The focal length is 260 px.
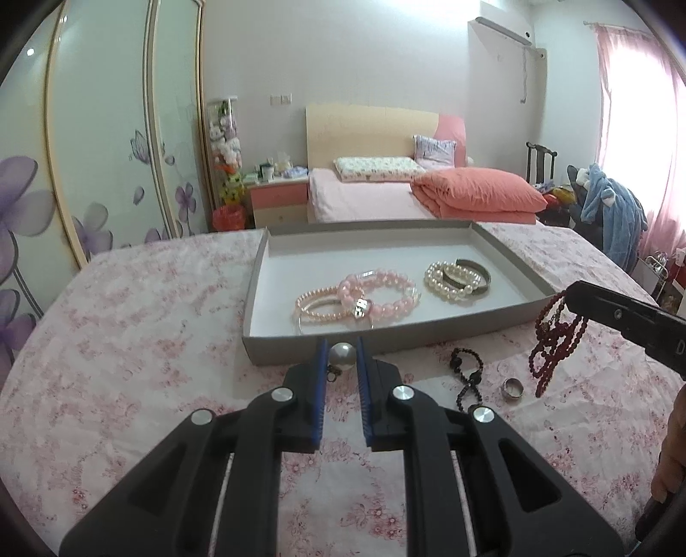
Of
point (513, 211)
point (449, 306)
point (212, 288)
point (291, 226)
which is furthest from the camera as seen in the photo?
point (513, 211)

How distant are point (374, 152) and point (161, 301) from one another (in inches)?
85.04

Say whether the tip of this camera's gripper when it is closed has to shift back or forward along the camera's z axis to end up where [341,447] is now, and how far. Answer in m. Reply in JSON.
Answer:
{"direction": "forward", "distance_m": 0.019}

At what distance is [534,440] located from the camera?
0.131 metres

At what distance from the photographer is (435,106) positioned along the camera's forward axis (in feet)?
6.341

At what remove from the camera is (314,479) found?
0.129m

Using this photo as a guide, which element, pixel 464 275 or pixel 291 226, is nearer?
pixel 464 275

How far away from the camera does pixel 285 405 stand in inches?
2.86

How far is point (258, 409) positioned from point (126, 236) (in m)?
1.298

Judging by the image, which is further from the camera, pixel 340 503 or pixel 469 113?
pixel 469 113

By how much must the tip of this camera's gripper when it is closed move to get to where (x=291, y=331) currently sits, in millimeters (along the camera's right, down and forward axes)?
(-46, 13, 105)

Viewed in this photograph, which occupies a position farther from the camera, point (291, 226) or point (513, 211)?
point (513, 211)

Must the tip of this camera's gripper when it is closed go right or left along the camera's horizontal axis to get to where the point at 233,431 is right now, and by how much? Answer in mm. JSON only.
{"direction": "left", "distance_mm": 32}

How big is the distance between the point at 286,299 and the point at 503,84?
3.137 meters

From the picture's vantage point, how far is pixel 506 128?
2092 mm

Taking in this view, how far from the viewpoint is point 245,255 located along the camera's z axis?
357 mm

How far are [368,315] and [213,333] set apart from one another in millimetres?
151

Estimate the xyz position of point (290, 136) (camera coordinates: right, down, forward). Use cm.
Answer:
(-43.2, -118.6, 193.3)

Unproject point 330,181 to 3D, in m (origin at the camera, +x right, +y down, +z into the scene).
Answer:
(-0.080, -0.693, 1.772)

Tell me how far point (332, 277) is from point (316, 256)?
5.4cm

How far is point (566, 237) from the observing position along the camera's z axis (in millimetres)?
453

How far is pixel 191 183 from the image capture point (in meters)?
1.613

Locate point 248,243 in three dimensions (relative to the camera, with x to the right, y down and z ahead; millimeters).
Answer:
(-144, -56, 387)

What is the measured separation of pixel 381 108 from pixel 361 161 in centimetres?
54.7

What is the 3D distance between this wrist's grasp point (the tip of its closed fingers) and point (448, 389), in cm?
11.2

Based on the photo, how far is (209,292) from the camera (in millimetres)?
285

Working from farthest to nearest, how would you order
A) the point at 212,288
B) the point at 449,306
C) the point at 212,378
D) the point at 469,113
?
the point at 469,113 → the point at 212,288 → the point at 449,306 → the point at 212,378
